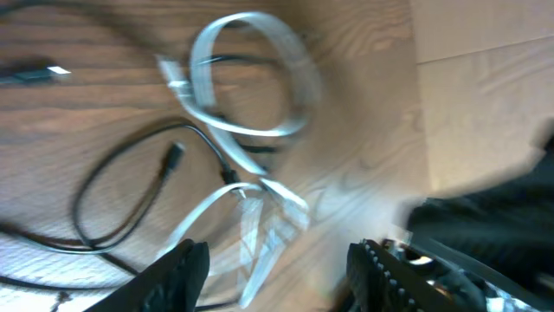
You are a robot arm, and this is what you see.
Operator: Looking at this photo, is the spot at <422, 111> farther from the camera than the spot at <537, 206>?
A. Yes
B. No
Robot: A
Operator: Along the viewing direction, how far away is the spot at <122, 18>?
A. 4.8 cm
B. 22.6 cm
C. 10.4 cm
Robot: B
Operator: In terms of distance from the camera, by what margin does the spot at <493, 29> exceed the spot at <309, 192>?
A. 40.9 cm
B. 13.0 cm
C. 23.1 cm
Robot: C
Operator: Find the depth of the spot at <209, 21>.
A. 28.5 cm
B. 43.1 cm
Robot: A
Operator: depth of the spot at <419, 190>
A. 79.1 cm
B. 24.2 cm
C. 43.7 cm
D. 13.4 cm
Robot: A
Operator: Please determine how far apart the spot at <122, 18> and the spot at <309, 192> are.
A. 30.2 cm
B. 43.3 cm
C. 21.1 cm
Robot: A
